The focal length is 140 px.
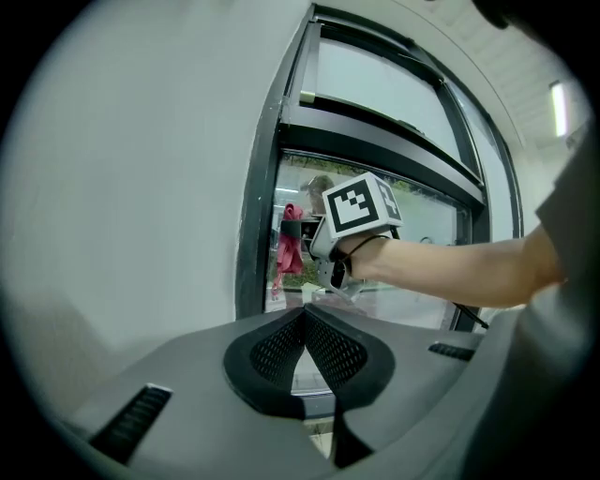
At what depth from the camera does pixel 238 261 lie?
0.21 meters

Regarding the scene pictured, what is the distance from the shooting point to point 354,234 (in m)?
0.17

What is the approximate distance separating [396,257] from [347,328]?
13.0 cm

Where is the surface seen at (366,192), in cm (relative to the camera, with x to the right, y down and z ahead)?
(7.3, -5.0, 14.7)

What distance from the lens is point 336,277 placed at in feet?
0.66

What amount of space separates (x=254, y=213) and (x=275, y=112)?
202 mm

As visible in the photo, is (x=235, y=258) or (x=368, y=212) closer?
(x=368, y=212)

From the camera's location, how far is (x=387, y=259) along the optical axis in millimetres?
161

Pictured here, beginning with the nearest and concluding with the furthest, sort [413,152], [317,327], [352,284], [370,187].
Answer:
1. [317,327]
2. [370,187]
3. [352,284]
4. [413,152]

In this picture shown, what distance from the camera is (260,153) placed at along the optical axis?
8.43 inches

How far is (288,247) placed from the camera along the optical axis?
27.1cm

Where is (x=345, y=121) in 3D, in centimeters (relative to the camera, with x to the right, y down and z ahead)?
(9.8, -25.8, 25.7)

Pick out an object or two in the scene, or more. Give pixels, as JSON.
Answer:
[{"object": "glass", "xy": [423, 224]}]

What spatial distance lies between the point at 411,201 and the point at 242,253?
0.55m

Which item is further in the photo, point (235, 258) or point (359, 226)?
point (235, 258)

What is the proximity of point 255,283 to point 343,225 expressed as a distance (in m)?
0.16

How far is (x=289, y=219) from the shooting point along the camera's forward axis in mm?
273

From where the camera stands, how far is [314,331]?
0.09m
